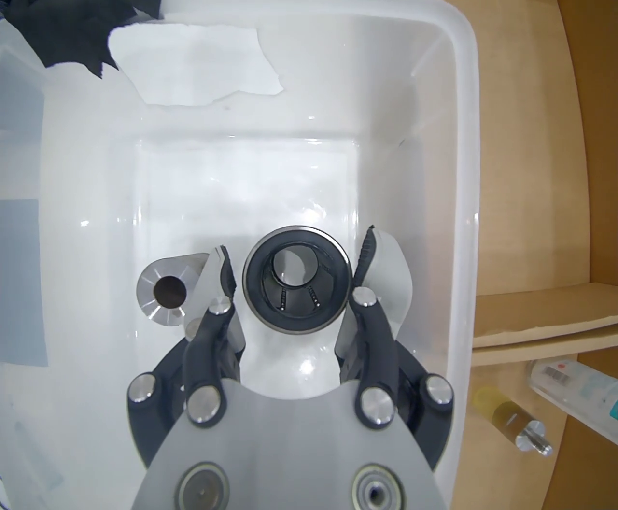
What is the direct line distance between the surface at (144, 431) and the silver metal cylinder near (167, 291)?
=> Best guess: 8.2 centimeters.
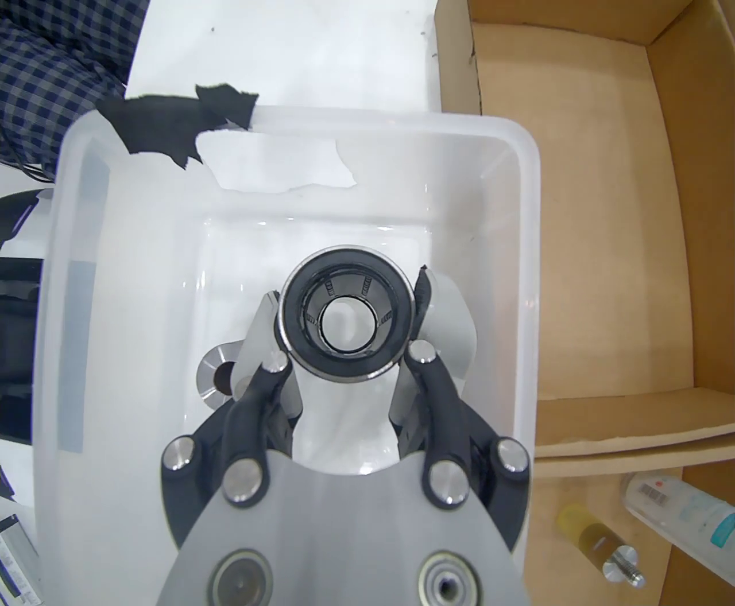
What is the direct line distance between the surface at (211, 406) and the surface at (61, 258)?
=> Best guess: 9.5 centimeters.
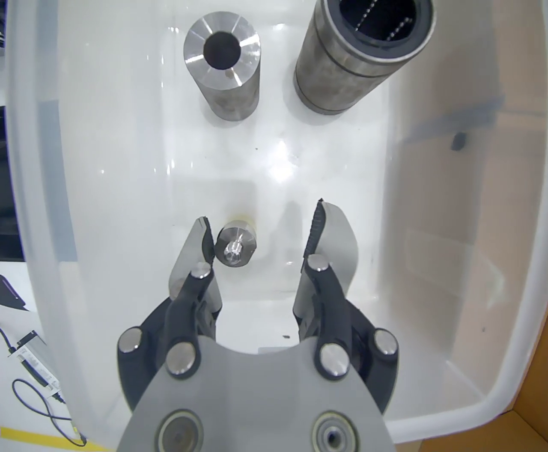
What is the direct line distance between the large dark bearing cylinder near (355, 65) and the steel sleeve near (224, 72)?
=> Best guess: 6.0 centimeters.
